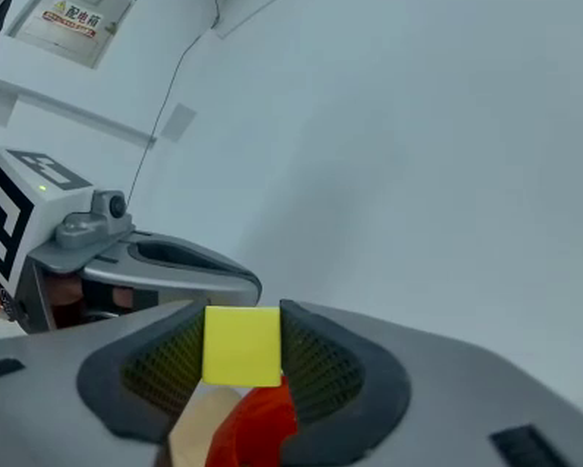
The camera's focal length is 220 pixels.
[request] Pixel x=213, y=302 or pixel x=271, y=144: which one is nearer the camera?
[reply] pixel x=213, y=302
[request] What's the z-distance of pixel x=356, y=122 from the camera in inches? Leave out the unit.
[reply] 16.8
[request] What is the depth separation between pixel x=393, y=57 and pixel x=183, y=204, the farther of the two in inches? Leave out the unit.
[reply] 15.6
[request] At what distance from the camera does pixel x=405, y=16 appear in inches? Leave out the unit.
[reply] 13.9
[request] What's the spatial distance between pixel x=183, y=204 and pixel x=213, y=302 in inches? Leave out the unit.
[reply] 29.9
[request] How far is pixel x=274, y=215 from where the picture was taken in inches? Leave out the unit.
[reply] 20.6
